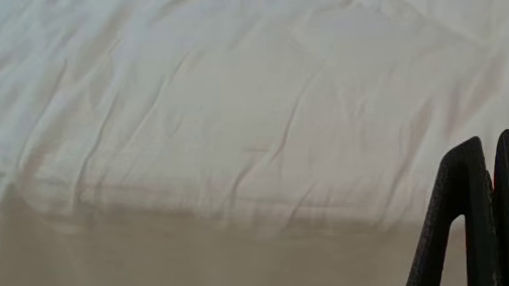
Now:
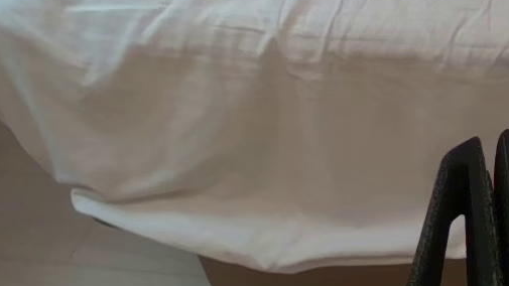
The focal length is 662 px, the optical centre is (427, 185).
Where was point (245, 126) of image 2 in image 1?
[8, 277]
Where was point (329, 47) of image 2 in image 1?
[82, 197]
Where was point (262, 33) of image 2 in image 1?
[0, 176]
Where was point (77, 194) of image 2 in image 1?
out of view
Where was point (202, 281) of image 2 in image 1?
out of view
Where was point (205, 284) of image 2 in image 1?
out of view
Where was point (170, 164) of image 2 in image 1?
out of view
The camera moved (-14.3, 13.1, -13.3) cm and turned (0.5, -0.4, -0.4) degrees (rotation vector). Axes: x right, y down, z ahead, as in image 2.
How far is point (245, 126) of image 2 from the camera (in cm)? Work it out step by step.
Match in image 1: (8, 277)
Lens distortion: small
Without the rotation = (8, 277) rotated by (-0.5, 0.4, 0.4) degrees = (13, 280)
Parallax in x = 13 - 245 = -232 px
Pixels from centre = 13 - 427 = -414 px
Depth = (focal length · move right - pixels from centre · move ahead) / parallax = (662 · (-14.3) - (-414) · (-13.3)) / (-232) = (-9466.6 - 5506.2) / (-232) = -14972.8 / (-232) = 64.5 cm
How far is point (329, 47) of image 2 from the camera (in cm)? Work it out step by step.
Match in image 1: (82, 197)
Lens distortion: small
Without the rotation = (82, 197) rotated by (-0.5, 0.4, 0.4) degrees = (88, 200)
Parallax in x = 88 - 329 = -241 px
Pixels from centre = 88 - 427 = -339 px
Depth = (focal length · move right - pixels from centre · move ahead) / parallax = (662 · (-14.3) - (-339) · (-13.3)) / (-241) = (-9466.6 - 4508.7) / (-241) = -13975.3 / (-241) = 58.0 cm
